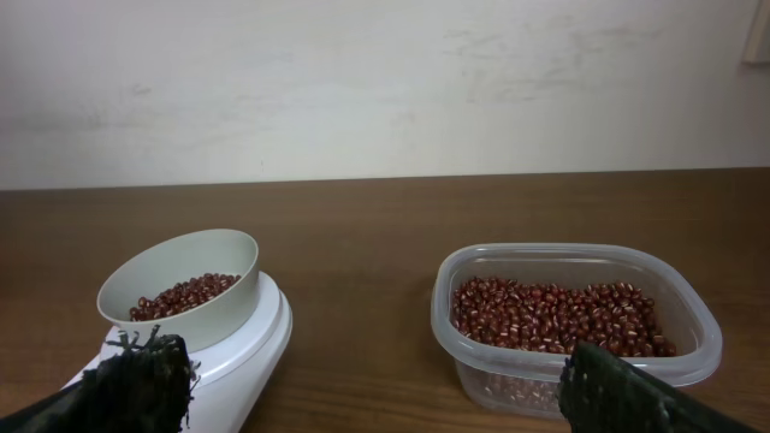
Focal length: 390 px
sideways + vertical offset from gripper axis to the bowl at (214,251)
Left 157 millimeters, down 110 millimeters
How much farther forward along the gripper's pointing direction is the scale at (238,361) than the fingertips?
Around 144 millimeters
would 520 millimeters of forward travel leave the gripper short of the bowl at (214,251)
Nope
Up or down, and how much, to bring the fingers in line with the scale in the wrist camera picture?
Down 146 millimeters
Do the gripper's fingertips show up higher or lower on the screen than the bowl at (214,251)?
Lower
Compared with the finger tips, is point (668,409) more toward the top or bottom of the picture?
Bottom
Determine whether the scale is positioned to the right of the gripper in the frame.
Nope
